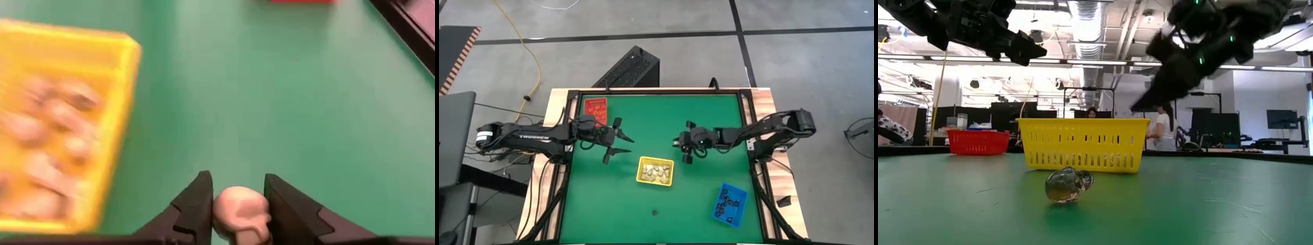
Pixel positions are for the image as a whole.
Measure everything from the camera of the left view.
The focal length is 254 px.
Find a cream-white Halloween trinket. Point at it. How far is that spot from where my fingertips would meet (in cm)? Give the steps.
Where the fingertips would meet: at (240, 186), depth ≈ 10.9 cm
Cream-white Halloween trinket: at (242, 222), depth ≈ 8.5 cm
Ahead = object depth - fingertip depth = 8.5 - 10.9 = -2.4 cm
Right of the fingertips ≈ -0.2 cm
Down from the fingertips ≈ 0.8 cm
Distance = √(ahead² + right² + down²) = √((-2.4)² + (-0.2)² + 0.8²) = 2.5 cm
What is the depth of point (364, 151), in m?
0.256
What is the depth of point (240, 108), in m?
0.262
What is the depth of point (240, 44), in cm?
31.9
